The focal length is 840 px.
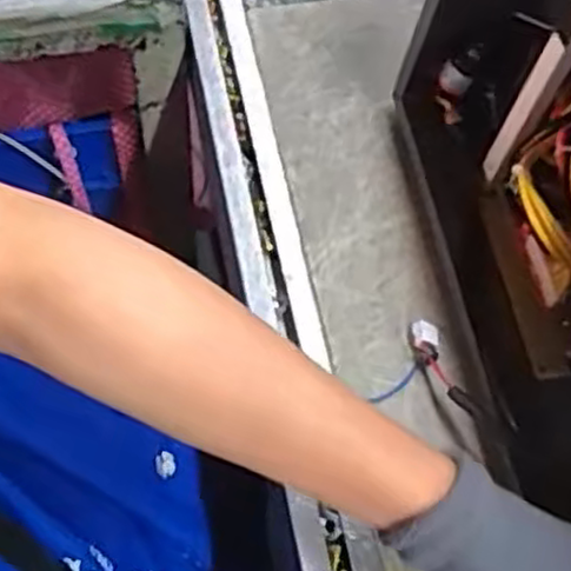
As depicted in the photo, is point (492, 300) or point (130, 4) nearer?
point (492, 300)

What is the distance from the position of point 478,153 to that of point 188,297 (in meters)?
0.246

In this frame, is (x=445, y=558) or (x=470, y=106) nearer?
(x=445, y=558)

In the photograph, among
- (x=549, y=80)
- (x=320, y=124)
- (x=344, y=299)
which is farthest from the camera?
(x=320, y=124)

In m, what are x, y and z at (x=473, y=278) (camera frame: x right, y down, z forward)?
(0.108, -0.004, 0.494)

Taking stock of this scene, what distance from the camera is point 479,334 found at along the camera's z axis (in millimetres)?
476

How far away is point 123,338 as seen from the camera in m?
0.332

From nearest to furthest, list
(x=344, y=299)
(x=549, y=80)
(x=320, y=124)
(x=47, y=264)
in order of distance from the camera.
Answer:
(x=47, y=264) → (x=549, y=80) → (x=344, y=299) → (x=320, y=124)

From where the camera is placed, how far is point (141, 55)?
57.8 centimetres

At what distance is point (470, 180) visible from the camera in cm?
51.4

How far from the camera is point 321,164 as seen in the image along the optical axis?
527mm

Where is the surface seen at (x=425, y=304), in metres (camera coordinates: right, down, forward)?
(0.079, 0.011, 0.484)

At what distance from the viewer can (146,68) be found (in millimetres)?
591

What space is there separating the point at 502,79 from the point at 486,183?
0.202 ft

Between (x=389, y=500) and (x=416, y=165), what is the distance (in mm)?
249

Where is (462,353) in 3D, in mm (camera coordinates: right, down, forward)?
(96, 37, 469)

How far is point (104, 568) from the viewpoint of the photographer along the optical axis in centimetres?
51.3

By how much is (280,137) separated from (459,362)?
0.180 m

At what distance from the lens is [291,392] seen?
0.340 metres

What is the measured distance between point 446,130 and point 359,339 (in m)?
0.146

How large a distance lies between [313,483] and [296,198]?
0.215 m

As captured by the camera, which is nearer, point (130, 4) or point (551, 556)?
point (551, 556)

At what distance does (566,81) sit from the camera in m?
0.427
